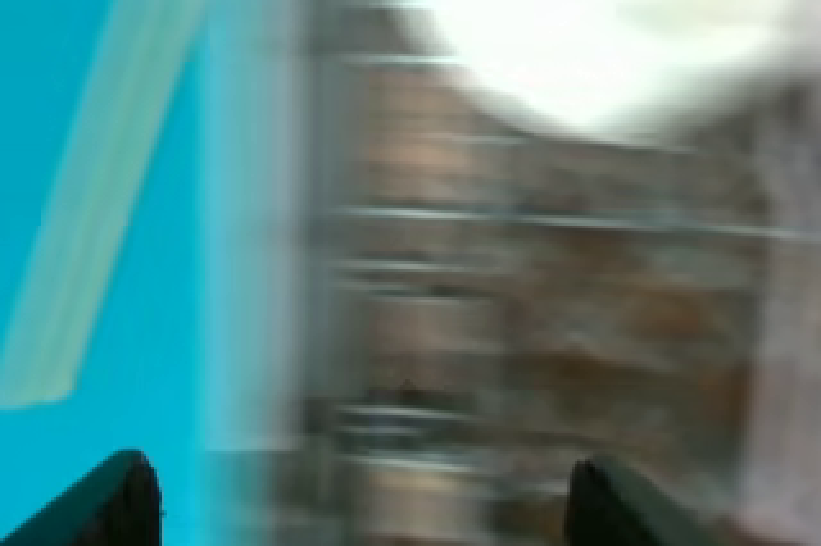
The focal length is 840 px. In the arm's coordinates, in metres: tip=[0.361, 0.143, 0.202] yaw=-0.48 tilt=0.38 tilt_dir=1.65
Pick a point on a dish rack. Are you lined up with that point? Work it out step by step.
Dish rack: at (537, 285)
Spot straight below the gripper: (483, 228)
Offset right in the picture ≈ 0.019 m
Offset up in the picture ≈ -0.018 m
Picture right, in the arm's axes = (cos(yaw), sin(yaw)) = (cos(-0.48), sin(-0.48)) = (0.887, -0.462)
Picture up, in the arm's axes = (-sin(yaw), cos(yaw)) = (0.462, 0.887)
Move = offset right · picture right + offset up · picture up = 0.019 · (0.887, -0.462) + (-0.018) · (0.462, 0.887) = (0.009, -0.025) m
Target = tip + move = (0.361, 0.143) + (0.009, -0.025) = (0.370, 0.118) m
Length of the move = √(0.009² + (-0.025)²) = 0.027 m
Lined up (within 0.02 m)? 0.027 ≥ 0.02, so no
